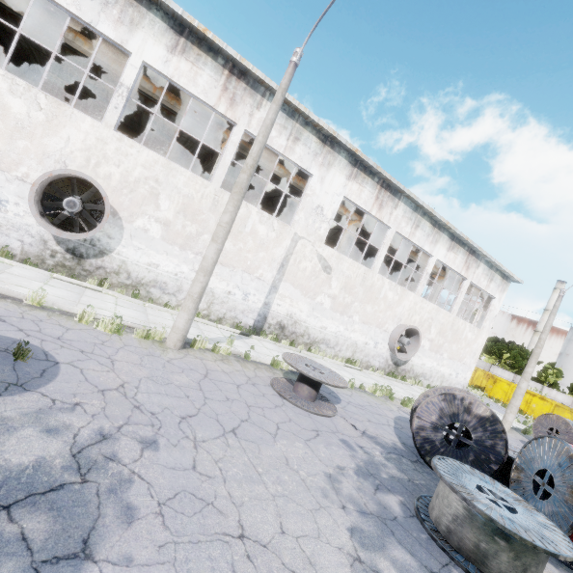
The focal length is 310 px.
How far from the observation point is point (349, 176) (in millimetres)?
15294

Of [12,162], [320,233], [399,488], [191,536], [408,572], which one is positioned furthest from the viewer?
[320,233]

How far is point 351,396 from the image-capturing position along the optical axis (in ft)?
37.1

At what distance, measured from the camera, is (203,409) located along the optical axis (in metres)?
5.93

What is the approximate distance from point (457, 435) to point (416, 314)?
41.6ft

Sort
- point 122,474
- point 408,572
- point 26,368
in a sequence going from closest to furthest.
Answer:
point 122,474 → point 408,572 → point 26,368

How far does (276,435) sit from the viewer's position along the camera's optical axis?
6.17m

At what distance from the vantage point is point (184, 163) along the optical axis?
28375 millimetres

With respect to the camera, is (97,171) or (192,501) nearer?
(192,501)

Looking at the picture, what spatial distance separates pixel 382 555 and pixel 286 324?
37.2 feet

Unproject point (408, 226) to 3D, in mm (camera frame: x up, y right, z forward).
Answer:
(3477, 7000, 17800)

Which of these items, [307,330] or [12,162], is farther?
[307,330]

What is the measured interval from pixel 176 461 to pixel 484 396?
38.0 metres

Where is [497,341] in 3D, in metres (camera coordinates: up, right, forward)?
(-7.77, 30.20, 44.96)

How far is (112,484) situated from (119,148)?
1087cm

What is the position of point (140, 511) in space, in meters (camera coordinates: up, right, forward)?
(-2.40, -1.56, 3.30)

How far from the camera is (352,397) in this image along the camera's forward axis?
443 inches

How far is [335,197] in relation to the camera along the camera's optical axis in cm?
1516

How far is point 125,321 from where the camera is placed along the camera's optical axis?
8.47 m

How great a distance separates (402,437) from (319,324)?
760 cm

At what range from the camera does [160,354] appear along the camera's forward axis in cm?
765

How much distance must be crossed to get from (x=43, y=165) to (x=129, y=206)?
8.94 ft

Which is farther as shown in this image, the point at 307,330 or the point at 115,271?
the point at 307,330
